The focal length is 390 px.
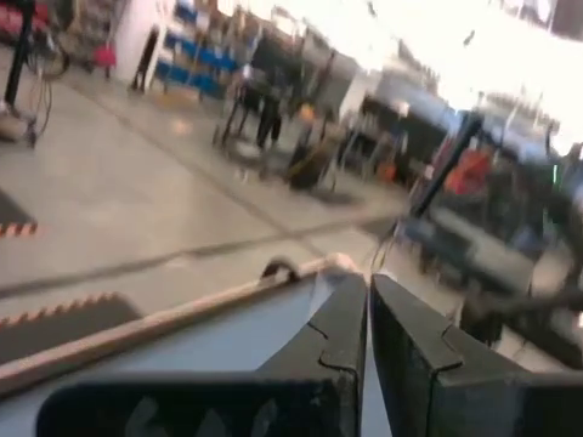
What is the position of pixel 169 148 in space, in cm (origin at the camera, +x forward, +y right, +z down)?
(416.5, -123.4, -71.2)

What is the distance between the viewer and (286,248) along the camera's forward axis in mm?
3161

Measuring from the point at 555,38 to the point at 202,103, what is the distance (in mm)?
4350

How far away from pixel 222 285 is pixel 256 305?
1.699 m

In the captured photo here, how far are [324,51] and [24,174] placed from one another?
11.584 ft

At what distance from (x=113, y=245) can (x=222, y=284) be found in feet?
2.084

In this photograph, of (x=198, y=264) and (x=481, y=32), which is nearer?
(x=198, y=264)

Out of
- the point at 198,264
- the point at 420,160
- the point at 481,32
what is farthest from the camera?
the point at 420,160

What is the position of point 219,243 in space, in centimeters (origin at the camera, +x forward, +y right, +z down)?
(277.6, -49.0, 17.2)

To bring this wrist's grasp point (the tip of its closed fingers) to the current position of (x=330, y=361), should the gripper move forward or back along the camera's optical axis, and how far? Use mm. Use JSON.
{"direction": "back", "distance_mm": 48}

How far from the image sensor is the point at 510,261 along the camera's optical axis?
120.9 centimetres

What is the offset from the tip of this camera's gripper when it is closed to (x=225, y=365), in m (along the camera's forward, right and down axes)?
(0.441, -0.111, 0.183)

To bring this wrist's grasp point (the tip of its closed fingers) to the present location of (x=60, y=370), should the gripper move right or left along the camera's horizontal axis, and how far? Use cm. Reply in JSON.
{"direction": "left", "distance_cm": 28.3}

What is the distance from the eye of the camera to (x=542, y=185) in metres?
0.694

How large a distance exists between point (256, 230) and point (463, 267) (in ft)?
7.309

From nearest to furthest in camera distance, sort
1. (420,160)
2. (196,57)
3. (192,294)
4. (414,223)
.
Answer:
1. (414,223)
2. (192,294)
3. (420,160)
4. (196,57)

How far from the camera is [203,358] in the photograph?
546 millimetres

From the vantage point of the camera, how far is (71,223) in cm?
230.9

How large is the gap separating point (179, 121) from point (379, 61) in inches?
104.47

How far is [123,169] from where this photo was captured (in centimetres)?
325.4

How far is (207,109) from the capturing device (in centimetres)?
583.2

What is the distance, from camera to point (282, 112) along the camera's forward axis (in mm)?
4737

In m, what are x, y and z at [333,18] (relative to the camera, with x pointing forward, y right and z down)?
(4.698, 0.508, -2.399)

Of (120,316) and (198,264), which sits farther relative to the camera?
(198,264)

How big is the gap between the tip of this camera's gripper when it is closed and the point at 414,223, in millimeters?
1205

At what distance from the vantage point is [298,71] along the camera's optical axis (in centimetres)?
457.8
